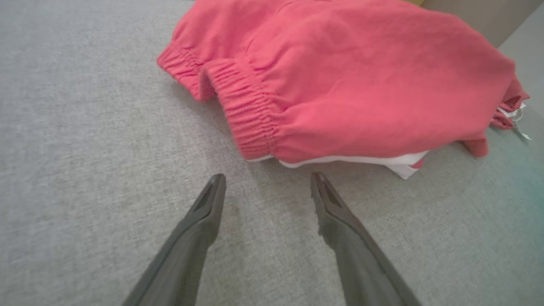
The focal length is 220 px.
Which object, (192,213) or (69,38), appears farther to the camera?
(69,38)

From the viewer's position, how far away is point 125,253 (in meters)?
0.08

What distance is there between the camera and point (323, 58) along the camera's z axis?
0.11 metres

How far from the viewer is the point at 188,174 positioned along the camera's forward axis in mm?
110

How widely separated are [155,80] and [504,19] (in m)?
0.89

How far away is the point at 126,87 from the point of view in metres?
0.13

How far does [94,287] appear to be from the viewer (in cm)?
7.4

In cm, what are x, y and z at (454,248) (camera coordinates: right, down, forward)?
(11.8, 6.2, 13.7)

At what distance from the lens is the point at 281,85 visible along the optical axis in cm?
9.9

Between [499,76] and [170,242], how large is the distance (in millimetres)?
235

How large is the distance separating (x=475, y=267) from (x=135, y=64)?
265mm

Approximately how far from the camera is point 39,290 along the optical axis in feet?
0.23

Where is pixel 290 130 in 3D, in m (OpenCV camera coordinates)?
(0.008, -0.009, 0.094)

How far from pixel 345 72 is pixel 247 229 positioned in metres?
0.10

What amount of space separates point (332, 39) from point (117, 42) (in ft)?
0.51

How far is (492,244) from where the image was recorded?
0.15 m

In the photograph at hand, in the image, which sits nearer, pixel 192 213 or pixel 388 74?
pixel 192 213

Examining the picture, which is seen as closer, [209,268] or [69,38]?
[209,268]

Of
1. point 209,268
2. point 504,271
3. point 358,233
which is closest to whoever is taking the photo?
point 358,233

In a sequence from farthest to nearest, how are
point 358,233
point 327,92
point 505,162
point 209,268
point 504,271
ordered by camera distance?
point 505,162, point 504,271, point 327,92, point 209,268, point 358,233

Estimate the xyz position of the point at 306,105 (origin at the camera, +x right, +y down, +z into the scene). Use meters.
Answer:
(0.016, -0.022, 0.102)

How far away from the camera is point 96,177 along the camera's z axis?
0.10m

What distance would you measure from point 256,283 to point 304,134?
68 millimetres
